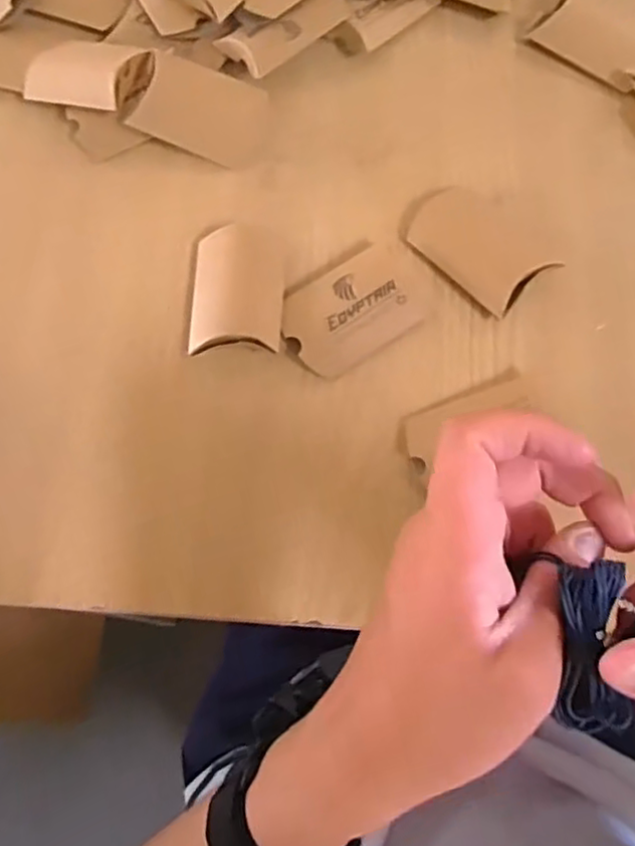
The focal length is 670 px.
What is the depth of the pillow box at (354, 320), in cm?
40.4
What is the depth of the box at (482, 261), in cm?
41.8
